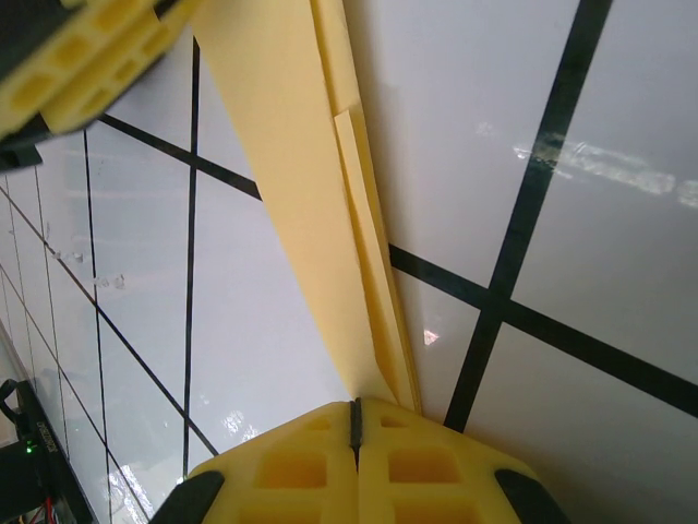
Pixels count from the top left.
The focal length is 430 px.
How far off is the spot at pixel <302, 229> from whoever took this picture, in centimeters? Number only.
9.2
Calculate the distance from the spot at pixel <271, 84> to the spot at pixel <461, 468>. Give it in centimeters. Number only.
7.9
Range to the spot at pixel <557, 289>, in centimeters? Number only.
6.3
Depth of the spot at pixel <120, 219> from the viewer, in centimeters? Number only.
18.0
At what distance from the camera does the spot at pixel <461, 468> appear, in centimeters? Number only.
6.4
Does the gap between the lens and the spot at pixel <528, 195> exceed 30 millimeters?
Yes
